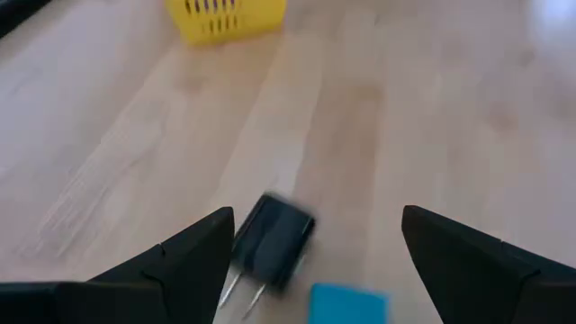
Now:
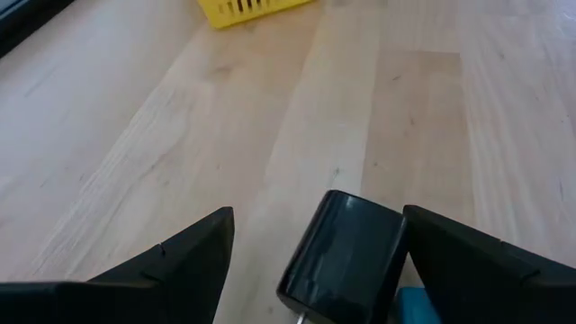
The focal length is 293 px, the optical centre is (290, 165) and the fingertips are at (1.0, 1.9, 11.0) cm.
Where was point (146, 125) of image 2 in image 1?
[127, 131]
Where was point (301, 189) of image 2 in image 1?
[247, 192]
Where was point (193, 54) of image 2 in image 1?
[170, 66]
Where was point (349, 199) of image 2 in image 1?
[275, 204]
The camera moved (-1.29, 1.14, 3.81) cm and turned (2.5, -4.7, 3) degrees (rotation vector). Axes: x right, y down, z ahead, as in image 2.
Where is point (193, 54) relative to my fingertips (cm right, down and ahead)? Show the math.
Same point in image 1: (170, 66)
Lens distortion: small
Without the rotation = (170, 66) rotated by (-2.5, 4.7, -3) degrees = (194, 88)
Parallax in y = 88 - 54 = 34 px
Pixels from centre = 88 - 165 = -77 px
Depth = (focal length × move down - pixels from centre × move ahead) / parallax = (293 × 1.14 - (-77) × 3.81) / 34 = (334.02 - (-293.37)) / 34 = 627.39 / 34 = 18.5 cm
Right of the camera = (x - centre x) × depth / focal length = (193 - 290) × 18.5 / 293 = -6.1 cm
Down from the camera = (y - centre y) × depth / focal length = (54 - 165) × 18.5 / 293 = -7.0 cm
From the fingertips = (right, down, depth) - fingertips = (-6.1, -7.0, 18.5) - (1.0, 1.9, 11.0) = (-7.1, -8.9, 7.5) cm
Between the fingers? no
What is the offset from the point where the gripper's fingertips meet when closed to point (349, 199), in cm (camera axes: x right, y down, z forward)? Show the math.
Same point in image 1: (275, 204)
Lens distortion: small
Without the rotation = (275, 204) rotated by (-2.5, 4.7, -3) degrees = (301, 217)
Parallax in x = 301 - 349 = -48 px
Pixels from centre = 301 - 290 = 11 px
Depth = (focal length × move right - pixels from centre × move ahead) / parallax = (293 × (-1.29) - 11 × 3.81) / (-48) = (-377.97 - 41.91) / (-48) = -419.88 / (-48) = 8.7 cm
Right of the camera = (x - centre x) × depth / focal length = (349 - 290) × 8.7 / 293 = 1.8 cm
Down from the camera = (y - centre y) × depth / focal length = (199 - 165) × 8.7 / 293 = 1.0 cm
From the fingertips = (right, down, depth) - fingertips = (1.8, 1.0, 8.7) - (1.0, 1.9, 11.0) = (0.8, -0.9, -2.3) cm
Between the fingers? maybe
